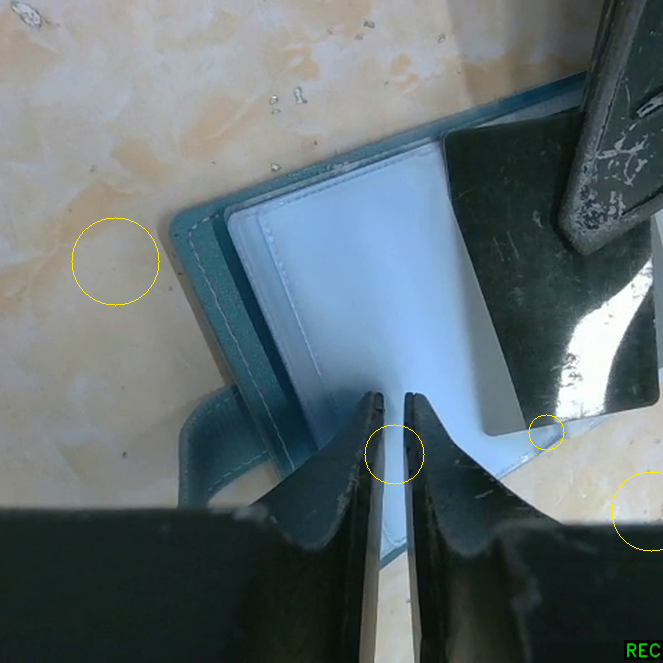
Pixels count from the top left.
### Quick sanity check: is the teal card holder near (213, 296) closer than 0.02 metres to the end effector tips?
No.

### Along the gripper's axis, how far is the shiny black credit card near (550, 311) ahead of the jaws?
0.031 metres.

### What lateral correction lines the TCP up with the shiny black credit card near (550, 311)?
0.044 metres right.

